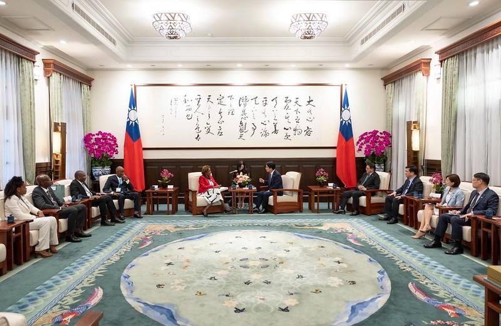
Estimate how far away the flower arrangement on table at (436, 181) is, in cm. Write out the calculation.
Endpoints: (436, 172), (436, 193)
Physical span ≈ 38.2 cm
Apparent span = 193 − 172 = 21 px
Focal length ≈ 360 px
Depth = focal length × physical span / apparent span = 360 × 38.2 / 21 = 654.9 cm
